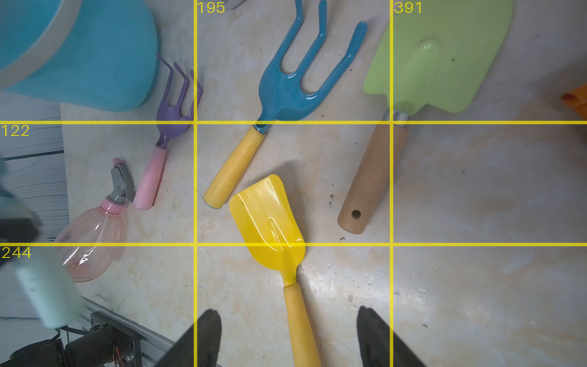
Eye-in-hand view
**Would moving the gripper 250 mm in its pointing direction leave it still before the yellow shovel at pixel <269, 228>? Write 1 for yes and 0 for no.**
0

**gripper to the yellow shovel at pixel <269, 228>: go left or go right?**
left

